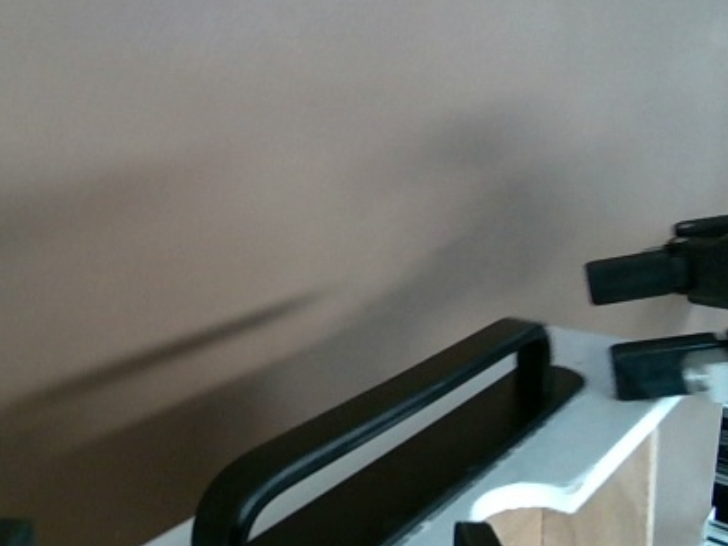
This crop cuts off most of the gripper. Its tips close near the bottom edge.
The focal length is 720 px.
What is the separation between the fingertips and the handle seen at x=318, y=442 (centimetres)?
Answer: 3.0 cm
